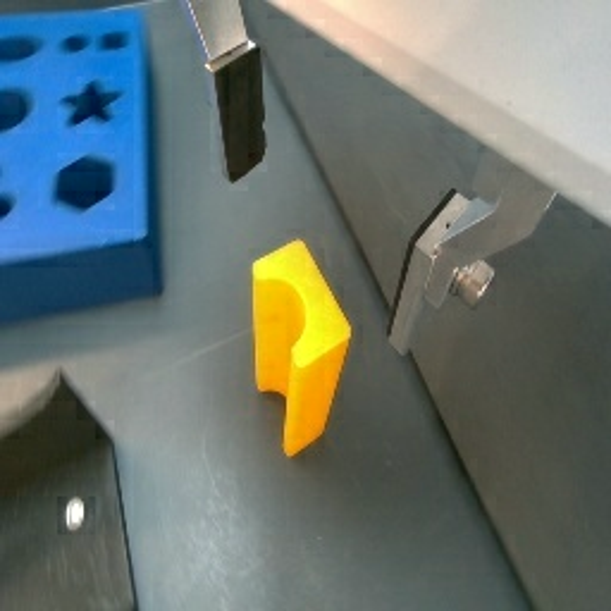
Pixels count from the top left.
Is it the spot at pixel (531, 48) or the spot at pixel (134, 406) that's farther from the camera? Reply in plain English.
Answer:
Between the spot at pixel (134, 406) and the spot at pixel (531, 48), the one that lies farther from the camera is the spot at pixel (134, 406).
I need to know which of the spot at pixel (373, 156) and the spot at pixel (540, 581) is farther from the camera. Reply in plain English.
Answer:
As for the spot at pixel (373, 156) and the spot at pixel (540, 581), the farther away is the spot at pixel (373, 156).
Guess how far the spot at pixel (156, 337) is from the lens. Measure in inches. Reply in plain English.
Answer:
The camera sees the spot at pixel (156, 337) at a depth of 10.7 inches.
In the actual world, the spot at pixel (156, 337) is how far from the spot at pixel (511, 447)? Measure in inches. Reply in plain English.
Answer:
The straight-line distance between the spot at pixel (156, 337) and the spot at pixel (511, 447) is 9.6 inches.
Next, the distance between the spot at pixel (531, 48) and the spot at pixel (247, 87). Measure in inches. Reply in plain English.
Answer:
The direct distance between the spot at pixel (531, 48) and the spot at pixel (247, 87) works out to 3.7 inches.
